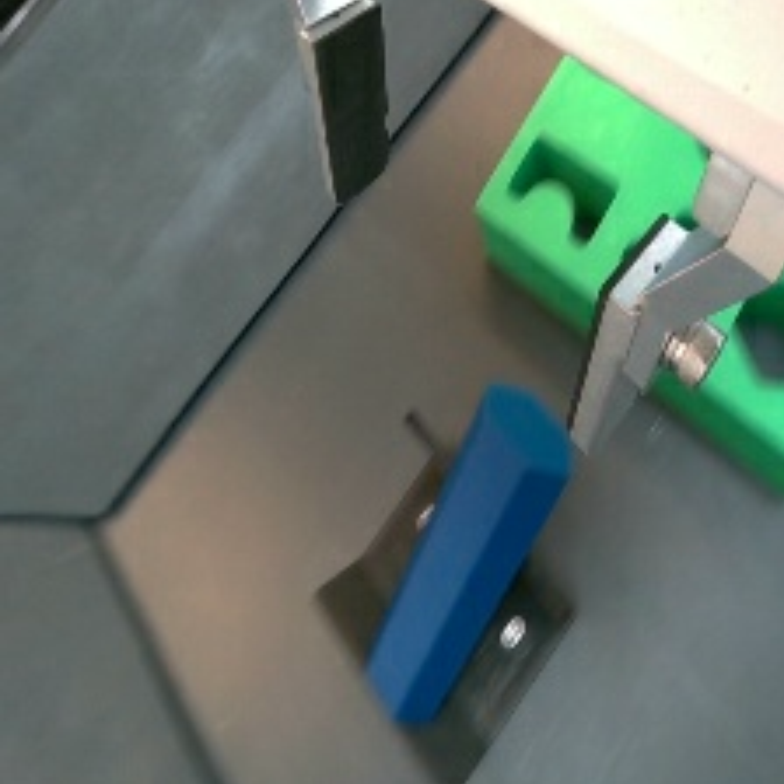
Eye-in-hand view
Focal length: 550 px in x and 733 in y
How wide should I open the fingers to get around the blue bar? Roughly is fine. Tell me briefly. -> The blue bar: about 5 cm.
